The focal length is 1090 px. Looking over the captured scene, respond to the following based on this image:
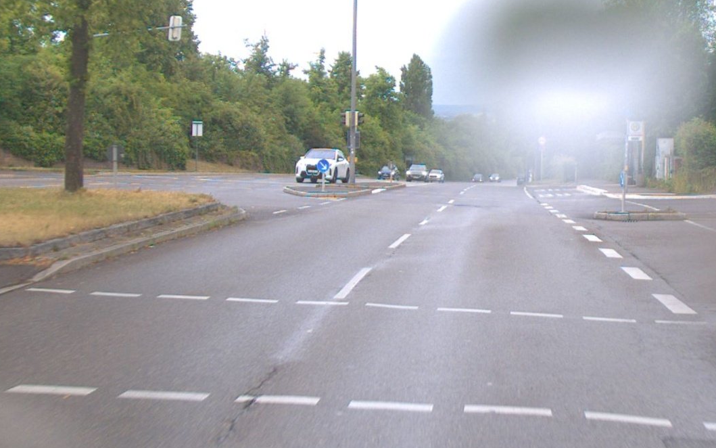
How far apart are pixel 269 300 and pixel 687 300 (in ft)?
15.6

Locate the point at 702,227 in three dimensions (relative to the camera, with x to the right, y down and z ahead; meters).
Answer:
(7.77, 0.09, 24.19)

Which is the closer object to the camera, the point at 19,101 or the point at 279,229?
the point at 279,229

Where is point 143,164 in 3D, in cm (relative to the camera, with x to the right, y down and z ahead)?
(-1137, -305, 5937)

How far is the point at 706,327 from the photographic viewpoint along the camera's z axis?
33.8ft

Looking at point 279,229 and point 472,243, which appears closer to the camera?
point 472,243

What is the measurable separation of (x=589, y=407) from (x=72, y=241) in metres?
9.10

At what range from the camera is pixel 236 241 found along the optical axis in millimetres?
17755

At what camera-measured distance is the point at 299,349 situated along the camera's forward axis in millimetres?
8796

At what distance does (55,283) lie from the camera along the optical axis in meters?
12.3

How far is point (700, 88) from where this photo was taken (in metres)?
52.7

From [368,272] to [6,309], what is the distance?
195 inches

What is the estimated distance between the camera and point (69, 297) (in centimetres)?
1148

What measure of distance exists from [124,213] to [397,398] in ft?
37.3

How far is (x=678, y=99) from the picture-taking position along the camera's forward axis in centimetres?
5493

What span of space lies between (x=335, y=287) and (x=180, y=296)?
182 cm

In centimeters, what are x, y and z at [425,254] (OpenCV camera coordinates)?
(103, 45, 1674)

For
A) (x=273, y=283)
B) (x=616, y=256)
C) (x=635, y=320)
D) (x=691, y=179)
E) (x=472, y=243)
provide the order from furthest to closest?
(x=691, y=179) → (x=472, y=243) → (x=616, y=256) → (x=273, y=283) → (x=635, y=320)

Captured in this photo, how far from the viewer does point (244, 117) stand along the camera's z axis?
76.2 metres

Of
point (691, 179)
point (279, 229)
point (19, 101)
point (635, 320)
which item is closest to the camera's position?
point (635, 320)

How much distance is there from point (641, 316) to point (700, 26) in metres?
49.3

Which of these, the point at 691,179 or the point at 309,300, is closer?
the point at 309,300

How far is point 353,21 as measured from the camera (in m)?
46.6
